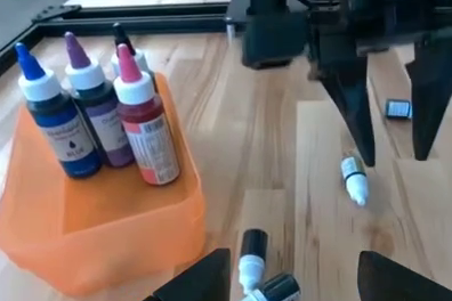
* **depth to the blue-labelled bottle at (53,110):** 293 millimeters.
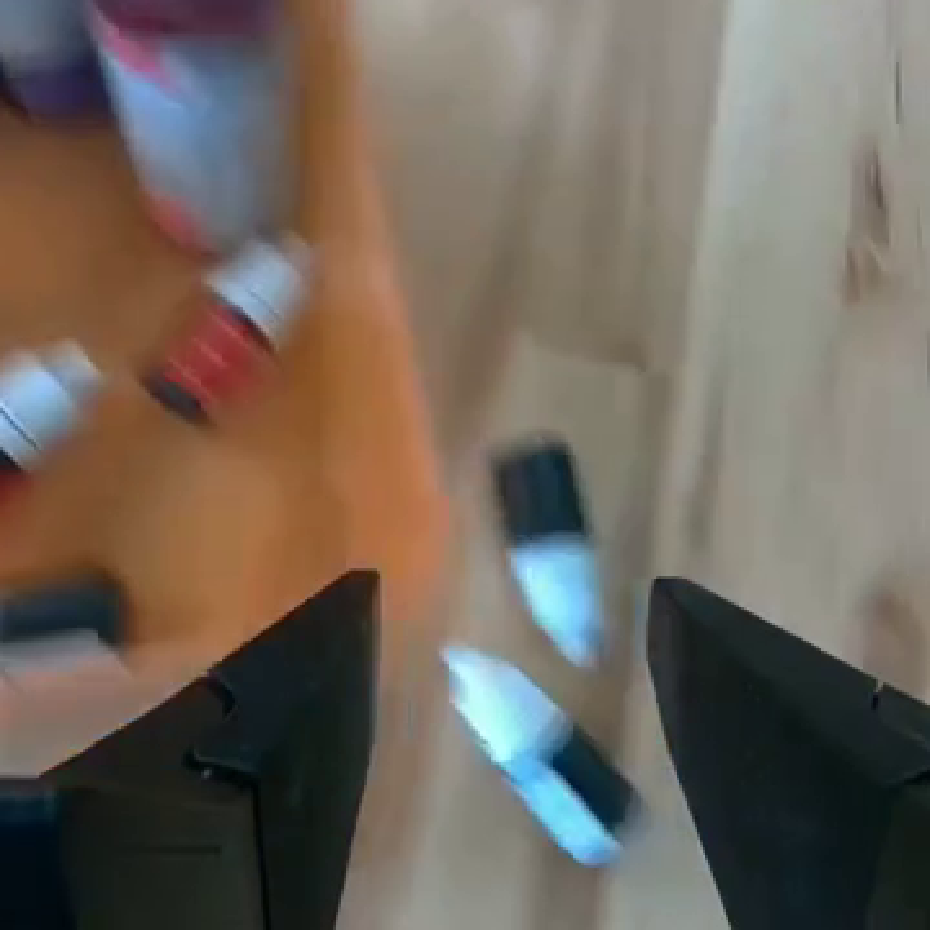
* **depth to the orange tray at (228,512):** 188 millimeters.
